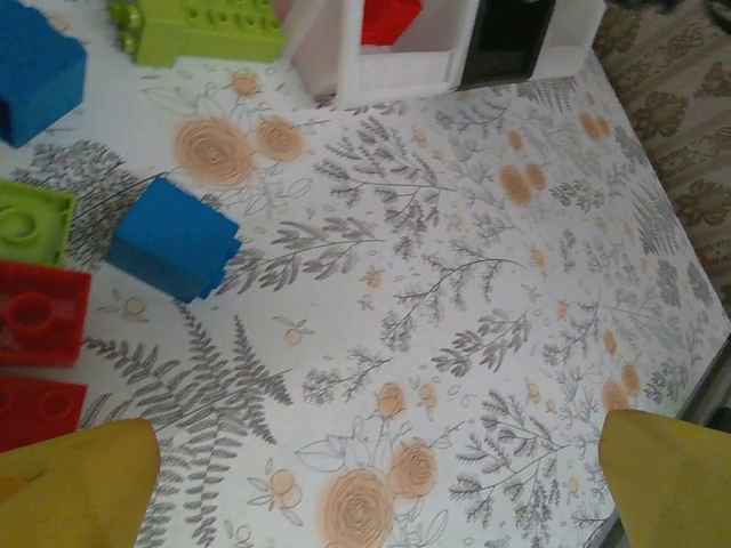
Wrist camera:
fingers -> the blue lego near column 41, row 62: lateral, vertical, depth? 12.6 cm left, 7.1 cm up and 11.5 cm forward
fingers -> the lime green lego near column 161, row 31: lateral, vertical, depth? 10.0 cm left, 8.4 cm up and 16.6 cm forward
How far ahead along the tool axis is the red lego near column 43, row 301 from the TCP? ~6.2 cm
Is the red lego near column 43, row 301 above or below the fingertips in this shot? above
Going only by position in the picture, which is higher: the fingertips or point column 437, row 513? the fingertips
